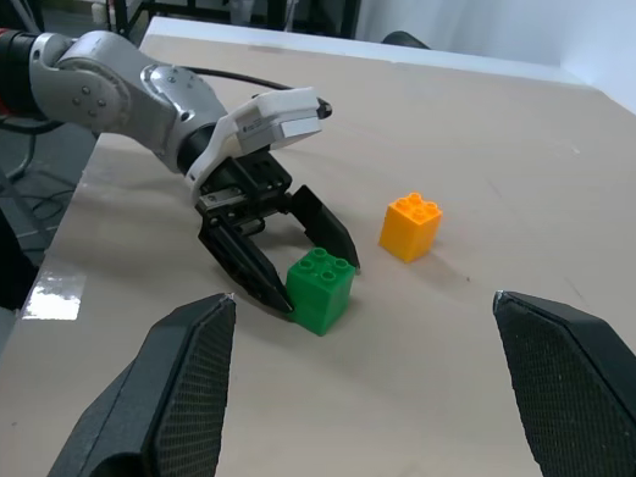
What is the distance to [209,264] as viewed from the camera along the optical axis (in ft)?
1.059

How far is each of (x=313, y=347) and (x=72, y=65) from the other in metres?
0.232

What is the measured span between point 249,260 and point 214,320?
0.204 m

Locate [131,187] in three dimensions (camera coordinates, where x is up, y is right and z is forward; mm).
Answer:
(41, -149, 385)

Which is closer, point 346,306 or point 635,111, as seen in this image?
point 346,306

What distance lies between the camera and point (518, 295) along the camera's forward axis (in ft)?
0.308

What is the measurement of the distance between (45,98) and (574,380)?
0.346 meters

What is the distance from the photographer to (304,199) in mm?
345

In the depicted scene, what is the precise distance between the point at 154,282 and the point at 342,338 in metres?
0.123

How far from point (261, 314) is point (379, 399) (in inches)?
3.41

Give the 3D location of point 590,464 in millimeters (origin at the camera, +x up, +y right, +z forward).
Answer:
(-33, 39, 67)

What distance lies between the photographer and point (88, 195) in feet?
1.214

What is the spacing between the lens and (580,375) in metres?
0.070

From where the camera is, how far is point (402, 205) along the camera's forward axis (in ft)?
1.156

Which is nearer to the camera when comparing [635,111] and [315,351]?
[315,351]

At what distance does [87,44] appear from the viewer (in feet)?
1.028

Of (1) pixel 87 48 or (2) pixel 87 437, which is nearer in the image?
(2) pixel 87 437

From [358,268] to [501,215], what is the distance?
179mm

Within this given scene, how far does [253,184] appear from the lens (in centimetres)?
31.0

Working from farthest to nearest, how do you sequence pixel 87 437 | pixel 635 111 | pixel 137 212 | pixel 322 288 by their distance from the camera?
pixel 635 111 > pixel 137 212 > pixel 322 288 > pixel 87 437

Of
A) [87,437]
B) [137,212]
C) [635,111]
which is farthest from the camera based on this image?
[635,111]

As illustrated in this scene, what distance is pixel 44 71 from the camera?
0.307 meters

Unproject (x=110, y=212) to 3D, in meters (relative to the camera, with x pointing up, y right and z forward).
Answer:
(0.019, -0.153, 0.354)
